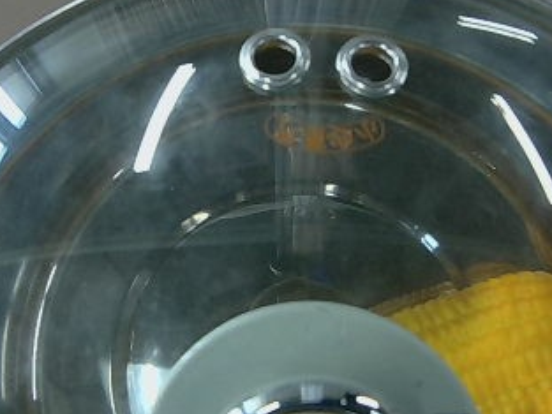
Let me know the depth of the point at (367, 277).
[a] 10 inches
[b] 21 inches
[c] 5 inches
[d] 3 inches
a
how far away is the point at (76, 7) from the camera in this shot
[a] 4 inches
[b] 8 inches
b
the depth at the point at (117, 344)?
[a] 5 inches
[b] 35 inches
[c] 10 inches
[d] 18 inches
c
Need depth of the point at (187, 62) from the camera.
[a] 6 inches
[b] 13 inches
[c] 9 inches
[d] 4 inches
c
